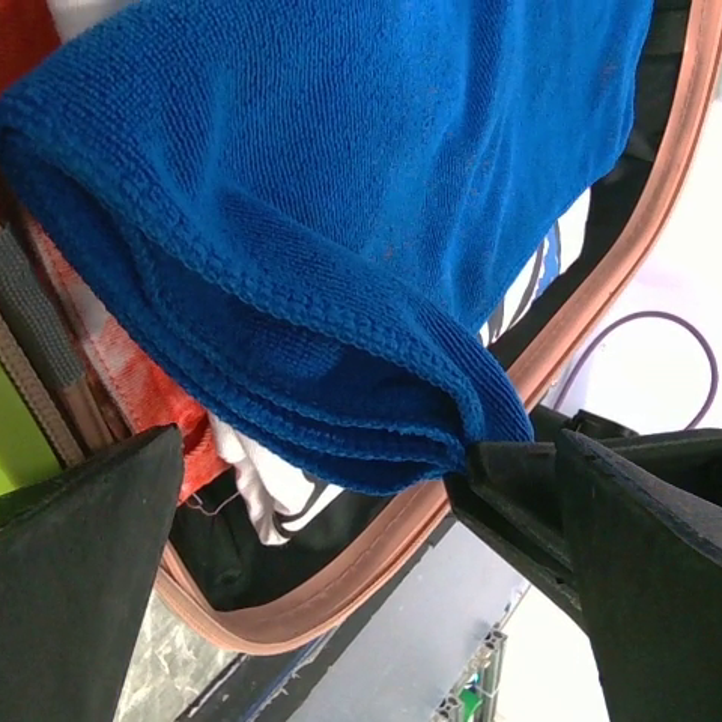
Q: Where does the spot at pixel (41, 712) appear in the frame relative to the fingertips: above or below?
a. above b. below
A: b
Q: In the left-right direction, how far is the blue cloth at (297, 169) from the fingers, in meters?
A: Left by 0.014 meters.
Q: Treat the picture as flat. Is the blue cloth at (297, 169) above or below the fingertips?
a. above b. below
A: a
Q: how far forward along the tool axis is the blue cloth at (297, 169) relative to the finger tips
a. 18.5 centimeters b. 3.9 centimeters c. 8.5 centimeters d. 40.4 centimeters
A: b
